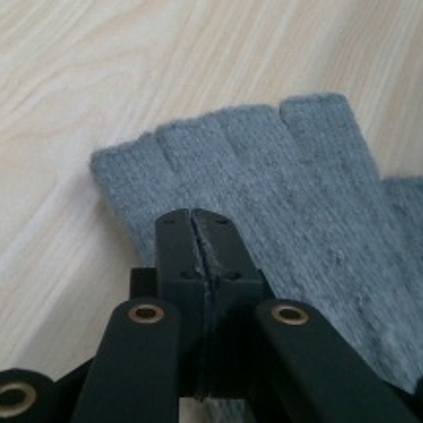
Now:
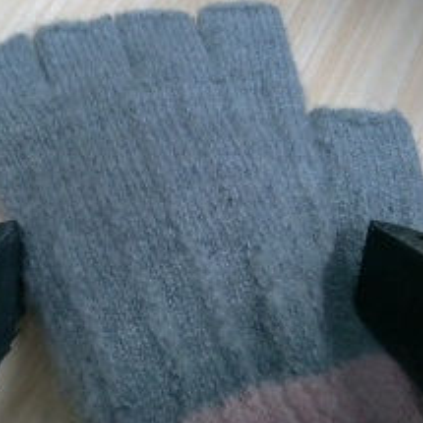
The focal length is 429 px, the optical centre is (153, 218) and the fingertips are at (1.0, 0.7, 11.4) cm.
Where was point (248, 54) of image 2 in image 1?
[327, 137]
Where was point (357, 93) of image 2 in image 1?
[411, 160]
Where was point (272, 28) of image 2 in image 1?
[343, 114]
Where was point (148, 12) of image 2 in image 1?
[240, 108]
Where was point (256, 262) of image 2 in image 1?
[368, 310]
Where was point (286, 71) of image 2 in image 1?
[360, 149]
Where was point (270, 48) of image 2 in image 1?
[344, 131]
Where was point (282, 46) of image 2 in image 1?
[353, 128]
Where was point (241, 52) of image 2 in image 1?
[320, 136]
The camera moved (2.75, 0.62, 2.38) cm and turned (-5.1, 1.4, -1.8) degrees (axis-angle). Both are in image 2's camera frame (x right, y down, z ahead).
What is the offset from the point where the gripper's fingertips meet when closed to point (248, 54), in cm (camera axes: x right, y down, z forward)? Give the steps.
In image 1: (327, 137)
Lens distortion: small
Without the rotation = (327, 137) rotated by (5.1, -1.4, 1.8) degrees = (321, 103)
Parallax in x = 321 − 248 = 73 px
Pixels from centre = 321 − 153 = 168 px
Depth = (focal length × move right − pixels from centre × move ahead) / parallax = (429 × 2.75 − 168 × 2.38) / 73 = (1179.75 − 399.84) / 73 = 779.91 / 73 = 10.7 cm
Right of the camera = (x − centre x) × depth / focal length = (248 − 153) × 10.7 / 429 = 2.4 cm
Down from the camera = (y − centre y) × depth / focal length = (54 − 218) × 10.7 / 429 = -4.1 cm
Offset = (right, down, depth) − fingertips = (2.4, -4.1, 10.7) − (1.0, 0.7, 11.4) = (1.4, -4.8, -0.7) cm
Between the fingers? no
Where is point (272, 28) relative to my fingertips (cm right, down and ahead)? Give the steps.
In image 1: (343, 114)
Lens distortion: small
Without the rotation = (343, 114) rotated by (5.1, -1.4, 1.8) degrees = (339, 80)
Parallax in x = 339 − 272 = 67 px
Pixels from centre = 339 − 153 = 186 px
Depth = (focal length × move right − pixels from centre × move ahead) / parallax = (429 × 2.75 − 186 × 2.38) / 67 = (1179.75 − 442.68) / 67 = 737.07 / 67 = 11.0 cm
Right of the camera = (x − centre x) × depth / focal length = (272 − 153) × 11.0 / 429 = 3.1 cm
Down from the camera = (y − centre y) × depth / focal length = (28 − 218) × 11.0 / 429 = -4.9 cm
Offset = (right, down, depth) − fingertips = (3.1, -4.9, 11.0) − (1.0, 0.7, 11.4) = (2.1, -5.6, -0.4) cm
Between the fingers? no
